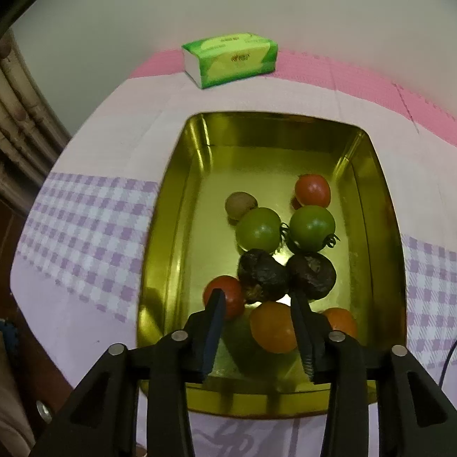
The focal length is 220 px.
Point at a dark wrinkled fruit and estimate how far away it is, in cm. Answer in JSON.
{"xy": [262, 276], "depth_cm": 13.2}
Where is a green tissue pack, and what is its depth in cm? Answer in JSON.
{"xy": [215, 60], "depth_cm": 22.7}
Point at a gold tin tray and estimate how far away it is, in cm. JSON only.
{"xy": [258, 154], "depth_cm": 21.1}
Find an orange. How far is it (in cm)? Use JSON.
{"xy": [272, 329], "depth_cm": 13.0}
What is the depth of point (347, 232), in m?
0.18
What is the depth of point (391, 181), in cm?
21.2
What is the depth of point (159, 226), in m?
0.14
